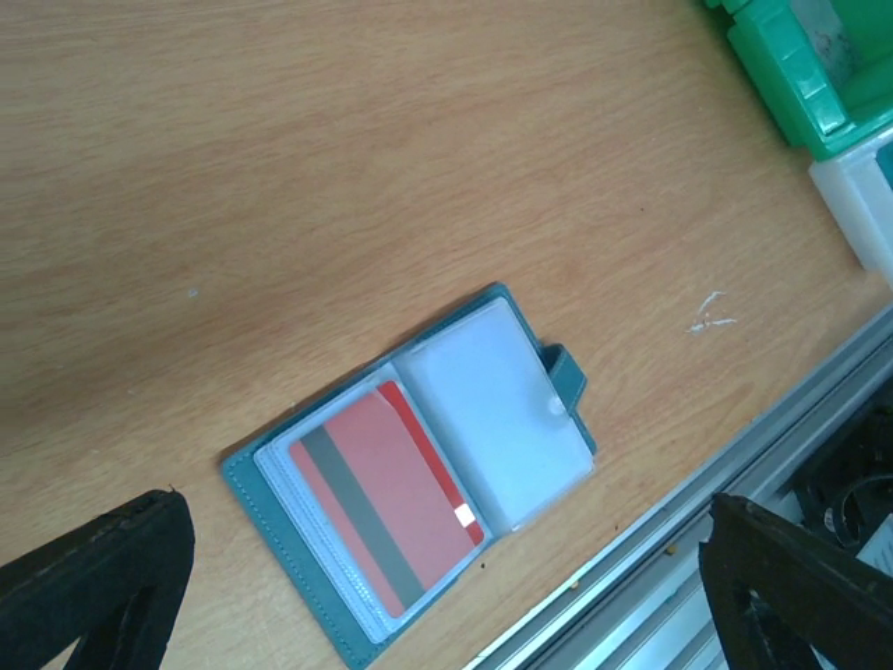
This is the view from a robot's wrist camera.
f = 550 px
Prompt: Could you tell me whether the red credit card would fit into a gap 80 mm wide?
Response: yep

Prompt: What is the longest measurement of the red credit card? In mm, please.
Response: 84 mm

Prompt: Depth to the red credit card, please. In mm, please.
Response: 230 mm

